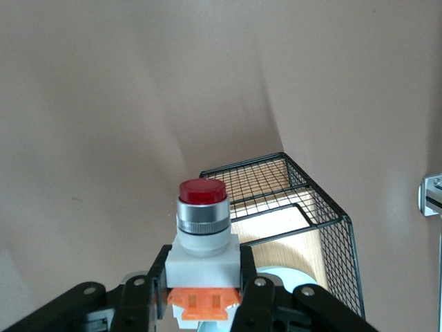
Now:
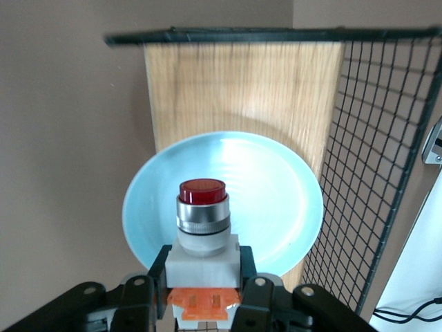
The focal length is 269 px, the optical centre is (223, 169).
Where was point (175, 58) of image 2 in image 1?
hidden
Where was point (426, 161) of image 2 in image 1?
[425, 214]
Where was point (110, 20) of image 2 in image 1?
[162, 177]
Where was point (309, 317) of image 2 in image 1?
on the gripper
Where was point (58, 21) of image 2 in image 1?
[131, 185]
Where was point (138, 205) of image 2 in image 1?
hidden
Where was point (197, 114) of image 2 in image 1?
hidden
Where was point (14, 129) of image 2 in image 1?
[109, 257]
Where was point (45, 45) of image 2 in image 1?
[124, 201]
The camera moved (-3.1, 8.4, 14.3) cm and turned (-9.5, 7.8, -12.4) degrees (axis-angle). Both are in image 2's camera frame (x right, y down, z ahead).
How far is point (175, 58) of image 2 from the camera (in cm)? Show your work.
Same point in image 1: hidden, so can't triangulate
Depth by eye ≈ 20.2 cm
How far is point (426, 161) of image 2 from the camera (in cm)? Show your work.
Same point in image 1: (425, 214)
Lens distortion: small
With the camera's turn undone = (425, 214) rotated by (9.5, -7.8, 12.4) degrees = (361, 202)
Shift in x = 361 - 426 = -65 px
Pixels from centre = 361 - 223 = 138 px
Depth = (focal length × move right - pixels from centre × move ahead) / shift = (269 × (-3.1) - 138 × 14.3) / (-65) = (-833.9 - 1973.4) / (-65) = -2807.3 / (-65) = 43.2 cm
